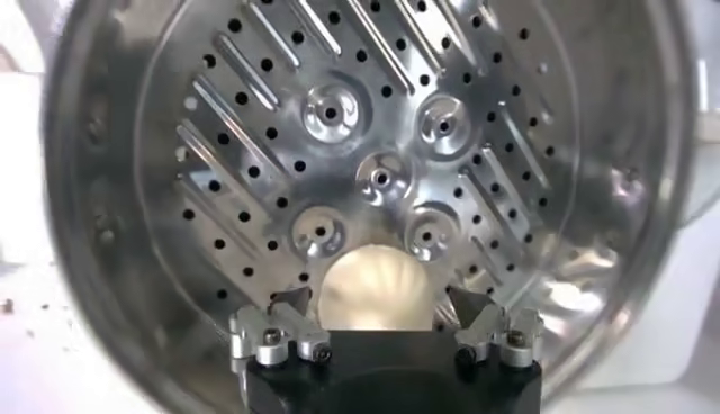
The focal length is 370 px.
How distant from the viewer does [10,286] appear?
12.93 inches

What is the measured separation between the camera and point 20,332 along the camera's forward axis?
0.340 metres

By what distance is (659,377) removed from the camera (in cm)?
53.1

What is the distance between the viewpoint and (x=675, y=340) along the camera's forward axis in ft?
1.723

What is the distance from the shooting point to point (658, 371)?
1.730 ft

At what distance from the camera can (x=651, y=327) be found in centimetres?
51.1
